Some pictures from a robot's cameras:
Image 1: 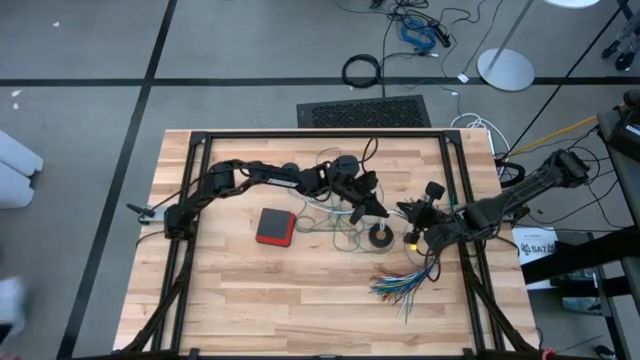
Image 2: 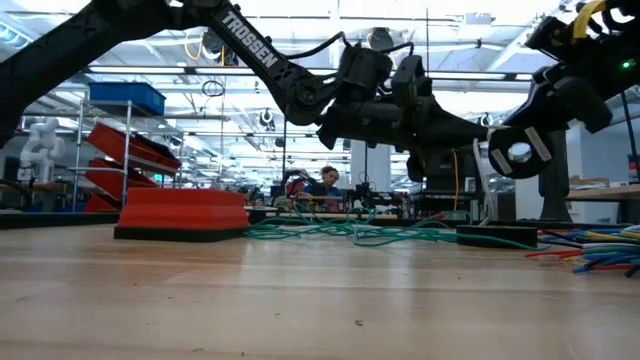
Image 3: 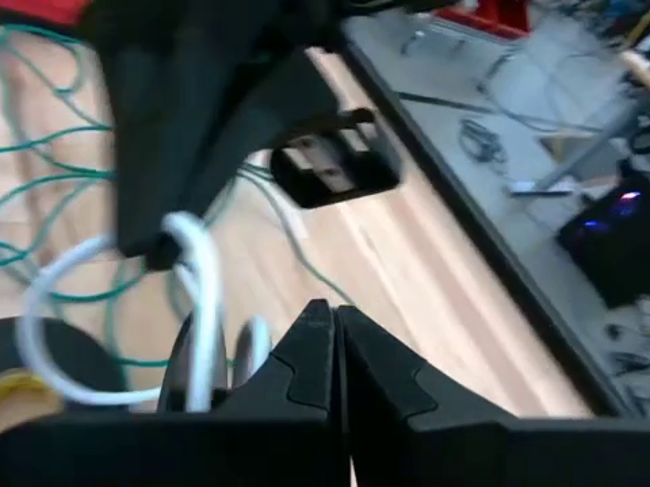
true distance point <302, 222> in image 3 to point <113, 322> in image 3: 0.157 m
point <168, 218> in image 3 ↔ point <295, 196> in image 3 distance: 0.113 m
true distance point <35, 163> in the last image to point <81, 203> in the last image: 0.038 m
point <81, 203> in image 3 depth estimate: 0.245 m
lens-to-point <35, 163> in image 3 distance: 0.245 m
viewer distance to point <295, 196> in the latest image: 0.210 m
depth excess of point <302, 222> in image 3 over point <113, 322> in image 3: 0.116 m
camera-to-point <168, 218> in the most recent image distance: 0.101 m
